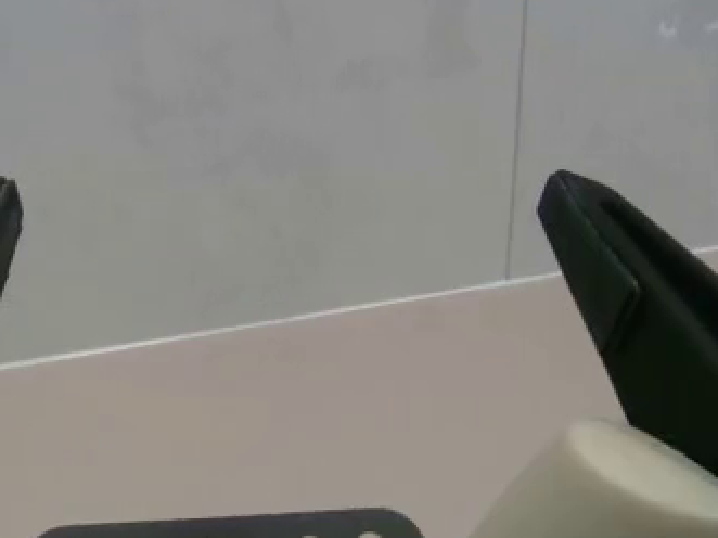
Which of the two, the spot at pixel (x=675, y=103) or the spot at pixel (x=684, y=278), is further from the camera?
the spot at pixel (x=675, y=103)
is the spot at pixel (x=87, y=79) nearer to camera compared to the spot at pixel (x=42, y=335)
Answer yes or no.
yes
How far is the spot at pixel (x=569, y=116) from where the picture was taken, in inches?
26 inches
